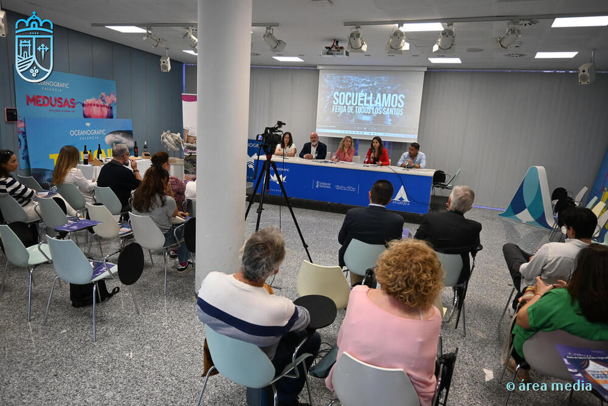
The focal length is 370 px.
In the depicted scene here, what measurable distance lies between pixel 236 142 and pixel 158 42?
4.83 m

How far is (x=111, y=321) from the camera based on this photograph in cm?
299

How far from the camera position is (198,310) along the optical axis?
171 cm

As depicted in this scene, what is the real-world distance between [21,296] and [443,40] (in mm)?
5623

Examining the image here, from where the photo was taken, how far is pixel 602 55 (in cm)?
620

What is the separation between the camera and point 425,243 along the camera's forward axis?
1864 millimetres

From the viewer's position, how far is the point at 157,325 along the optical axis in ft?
9.80

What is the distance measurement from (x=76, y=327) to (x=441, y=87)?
8.78 metres

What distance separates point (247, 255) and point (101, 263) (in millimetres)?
1872

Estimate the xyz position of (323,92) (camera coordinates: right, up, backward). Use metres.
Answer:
(0.51, 2.94, -9.79)

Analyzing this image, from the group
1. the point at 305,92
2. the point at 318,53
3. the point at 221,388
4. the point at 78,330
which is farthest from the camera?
the point at 305,92

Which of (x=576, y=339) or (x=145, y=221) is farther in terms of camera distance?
(x=145, y=221)

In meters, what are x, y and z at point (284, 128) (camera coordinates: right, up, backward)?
(-0.56, 2.20, -10.79)

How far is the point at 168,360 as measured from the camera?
2.57m

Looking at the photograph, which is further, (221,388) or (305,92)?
(305,92)

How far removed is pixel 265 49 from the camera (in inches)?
307

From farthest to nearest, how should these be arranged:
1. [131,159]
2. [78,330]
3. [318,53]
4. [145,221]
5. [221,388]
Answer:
[318,53] → [131,159] → [145,221] → [78,330] → [221,388]

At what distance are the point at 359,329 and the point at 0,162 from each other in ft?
13.7

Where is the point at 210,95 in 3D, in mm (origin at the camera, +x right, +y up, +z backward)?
(-781, 900, -3064)

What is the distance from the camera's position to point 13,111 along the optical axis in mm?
6344

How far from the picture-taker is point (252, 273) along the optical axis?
68.8 inches

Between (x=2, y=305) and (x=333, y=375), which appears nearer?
(x=333, y=375)

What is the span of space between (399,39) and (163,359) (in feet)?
16.1
